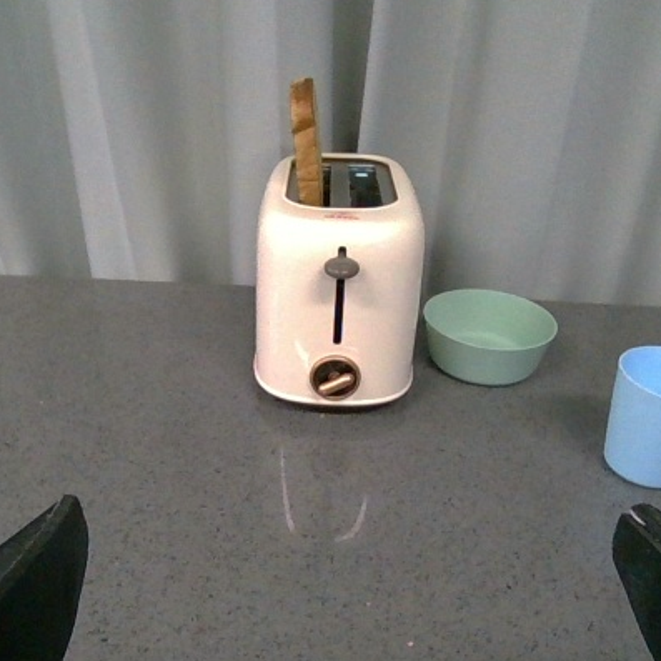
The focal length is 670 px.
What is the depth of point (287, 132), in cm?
65.5
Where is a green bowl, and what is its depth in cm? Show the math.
Position in the image: (510, 333)
Edge pixels: (428, 337), (553, 337)
Span in the image = 553 - 428 = 125 px
Physical span ≈ 11.4 cm
Depth = focal length · physical span / span in the image = 670 · 11.4 / 125 = 61.1 cm
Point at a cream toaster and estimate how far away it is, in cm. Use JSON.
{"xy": [340, 262], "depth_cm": 46.0}
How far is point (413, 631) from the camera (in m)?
0.37
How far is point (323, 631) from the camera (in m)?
0.37
